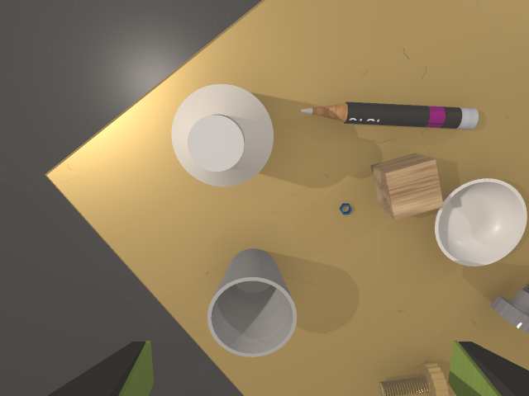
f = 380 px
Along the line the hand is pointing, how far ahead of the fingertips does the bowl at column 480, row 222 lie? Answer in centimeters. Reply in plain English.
The remaining forward travel before the fingers are even with the bowl at column 480, row 222 is 24.4 centimeters.
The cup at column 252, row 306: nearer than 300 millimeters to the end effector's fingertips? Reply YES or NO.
YES
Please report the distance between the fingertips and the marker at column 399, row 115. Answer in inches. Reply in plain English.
The Euclidean distance from the gripper fingertips to the marker at column 399, row 115 is 10.1 inches.
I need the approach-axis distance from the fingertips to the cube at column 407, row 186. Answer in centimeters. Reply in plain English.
Moving straight along its axis, the tool tip reaches the level of the cube at column 407, row 186 after 20.4 centimeters.
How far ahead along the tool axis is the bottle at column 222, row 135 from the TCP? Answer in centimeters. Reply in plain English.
Measured along the approach axis, the fingertips are short of the bottle at column 222, row 135 by 10.4 centimeters.
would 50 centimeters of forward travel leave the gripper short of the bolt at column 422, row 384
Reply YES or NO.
NO
